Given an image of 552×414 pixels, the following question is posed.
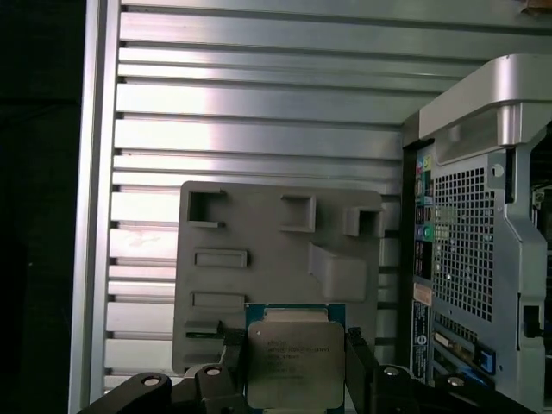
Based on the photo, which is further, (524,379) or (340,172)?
(340,172)

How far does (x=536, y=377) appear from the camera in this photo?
0.21 m

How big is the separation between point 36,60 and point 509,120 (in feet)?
4.79

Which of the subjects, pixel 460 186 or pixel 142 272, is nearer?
pixel 460 186

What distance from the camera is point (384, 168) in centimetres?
38.2

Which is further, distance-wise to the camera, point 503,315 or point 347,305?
point 347,305

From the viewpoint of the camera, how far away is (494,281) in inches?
9.21

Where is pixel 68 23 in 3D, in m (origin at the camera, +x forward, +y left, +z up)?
(1.194, 0.726, 0.660)

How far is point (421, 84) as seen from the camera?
38.4cm

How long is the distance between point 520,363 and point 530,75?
17.9 centimetres

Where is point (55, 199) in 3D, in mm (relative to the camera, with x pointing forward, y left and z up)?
(1195, 770, 38)

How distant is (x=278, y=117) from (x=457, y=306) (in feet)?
0.83

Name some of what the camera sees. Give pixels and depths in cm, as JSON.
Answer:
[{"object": "cpu", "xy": [295, 361], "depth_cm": 14.8}, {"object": "counter", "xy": [258, 112], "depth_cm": 37.8}, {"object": "grey tray", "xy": [258, 260], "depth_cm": 36.8}]

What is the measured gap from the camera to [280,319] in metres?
0.15

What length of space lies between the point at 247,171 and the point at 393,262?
0.19 metres

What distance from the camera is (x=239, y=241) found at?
1.205 feet

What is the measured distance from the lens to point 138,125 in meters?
0.37

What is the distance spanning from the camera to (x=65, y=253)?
1.20 metres
